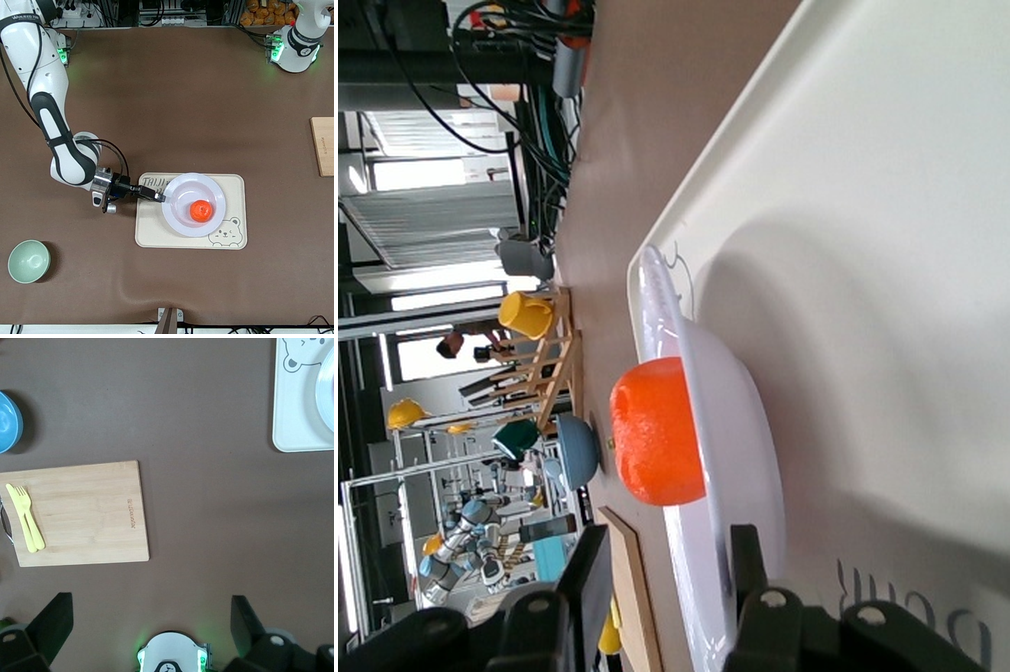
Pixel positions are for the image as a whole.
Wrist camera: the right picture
[request] For the next grasp on the plate at x=737, y=421, shift left or shift right?
[reply] right
[request] wrist view, fingers at the plate at x=737, y=421, up or down?
[reply] up
[request] how far do the fingers have to go forward to get to the plate at x=737, y=421
[reply] 1.7 inches
